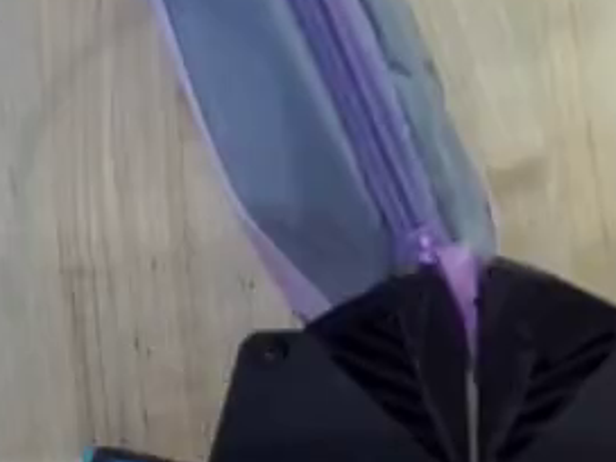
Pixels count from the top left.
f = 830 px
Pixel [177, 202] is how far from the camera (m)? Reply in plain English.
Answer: The distance between the lens and pixel [177, 202] is 0.313 m.
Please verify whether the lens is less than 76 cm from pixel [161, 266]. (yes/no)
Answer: Yes.
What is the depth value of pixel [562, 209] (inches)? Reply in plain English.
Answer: Pixel [562, 209] lies at roughly 12.3 in from the camera.
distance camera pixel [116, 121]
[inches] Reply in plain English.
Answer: The depth of pixel [116, 121] is 12.5 in.
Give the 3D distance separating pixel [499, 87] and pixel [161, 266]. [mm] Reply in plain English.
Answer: The distance of pixel [499, 87] from pixel [161, 266] is about 144 mm.
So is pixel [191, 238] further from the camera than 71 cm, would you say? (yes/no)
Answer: No.
